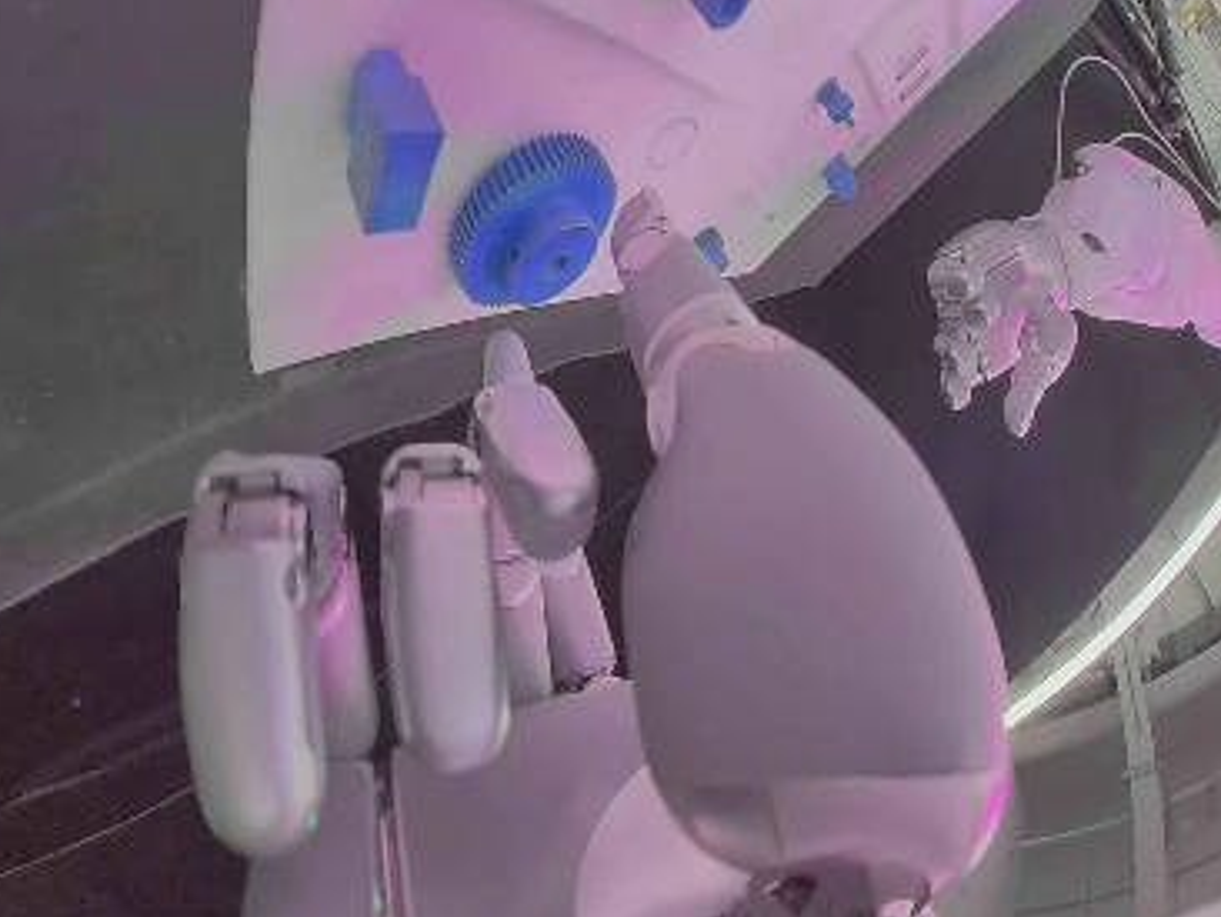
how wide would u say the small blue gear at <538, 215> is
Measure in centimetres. 5.6
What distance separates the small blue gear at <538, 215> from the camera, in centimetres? 13.1
